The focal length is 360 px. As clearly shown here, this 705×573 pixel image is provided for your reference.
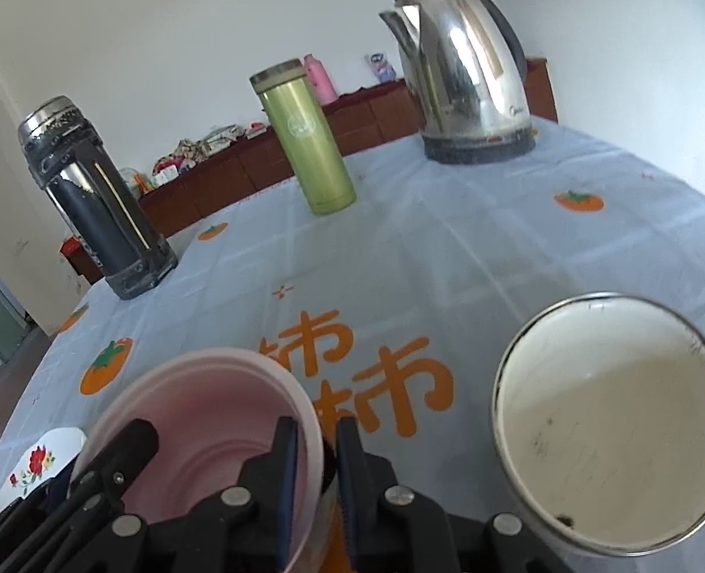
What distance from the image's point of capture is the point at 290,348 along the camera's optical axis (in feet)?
0.790

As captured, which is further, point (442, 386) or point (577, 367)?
point (442, 386)

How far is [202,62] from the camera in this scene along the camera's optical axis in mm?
1907

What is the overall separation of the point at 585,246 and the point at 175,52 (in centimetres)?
262.5

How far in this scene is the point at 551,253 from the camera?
230mm

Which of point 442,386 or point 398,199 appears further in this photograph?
point 398,199

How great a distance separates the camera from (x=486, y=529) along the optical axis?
0.063 metres

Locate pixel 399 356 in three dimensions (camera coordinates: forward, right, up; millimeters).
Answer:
(203, 27, -40)

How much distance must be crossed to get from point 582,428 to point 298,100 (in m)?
0.377

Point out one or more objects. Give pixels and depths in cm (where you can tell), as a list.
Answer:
- pink bowl (206, 406): 14.6 cm
- dark red bowl (330, 464): 10.2 cm
- white enamel bowl (611, 435)

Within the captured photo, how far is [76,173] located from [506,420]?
51.9cm

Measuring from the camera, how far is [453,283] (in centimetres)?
23.9

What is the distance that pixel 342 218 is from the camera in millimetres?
388

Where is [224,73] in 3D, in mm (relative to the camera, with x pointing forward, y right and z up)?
(1979, -796, 1472)

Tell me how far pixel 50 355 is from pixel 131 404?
1.701 feet

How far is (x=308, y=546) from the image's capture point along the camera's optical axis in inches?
3.10

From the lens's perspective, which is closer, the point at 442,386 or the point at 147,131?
the point at 442,386

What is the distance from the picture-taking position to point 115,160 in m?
2.165
